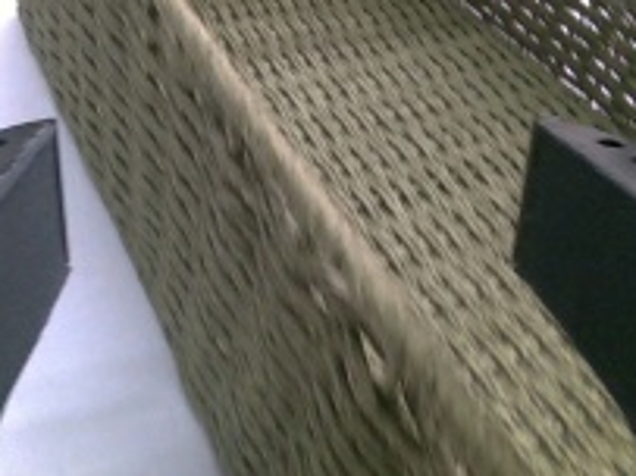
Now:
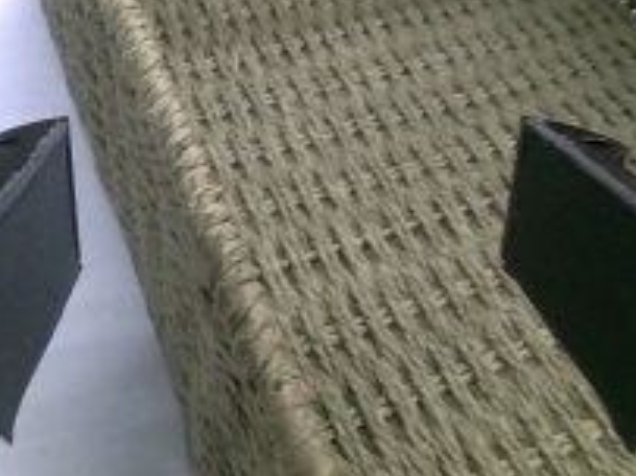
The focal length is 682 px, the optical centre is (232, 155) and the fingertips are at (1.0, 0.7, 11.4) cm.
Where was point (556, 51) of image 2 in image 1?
[464, 78]
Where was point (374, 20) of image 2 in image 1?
[314, 53]
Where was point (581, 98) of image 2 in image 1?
[487, 114]
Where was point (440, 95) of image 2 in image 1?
[373, 111]
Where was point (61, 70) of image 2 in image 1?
[49, 93]
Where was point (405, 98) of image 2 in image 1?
[344, 113]
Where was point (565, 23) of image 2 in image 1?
[470, 58]
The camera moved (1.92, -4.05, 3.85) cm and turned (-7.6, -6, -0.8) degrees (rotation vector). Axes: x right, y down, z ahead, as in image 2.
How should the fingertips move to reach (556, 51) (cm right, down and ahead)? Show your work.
Match in image 1: (464, 78)
Lens distortion: small
Without the rotation = (464, 78) rotated by (7.6, 6, 0.8) degrees = (556, -17)
Shift in y = -17 - 51 = -68 px
Pixels from centre = -17 - 155 = -172 px
Depth = (focal length · move down - pixels from centre · move ahead) / shift = (682 · (-4.05) - (-172) · 3.85) / (-68) = (-2762.1 - (-662.2)) / (-68) = -2099.9 / (-68) = 30.9 cm
Right of the camera = (x - centre x) · depth / focal length = (556 - 232) · 30.9 / 682 = 14.7 cm
Down from the camera = (y - centre y) · depth / focal length = (51 - 155) · 30.9 / 682 = -4.7 cm
From the fingertips = (right, down, depth) - fingertips = (14.7, -4.7, 30.9) - (1.0, 0.7, 11.4) = (13.7, -5.4, 19.5) cm
Between the fingers? no
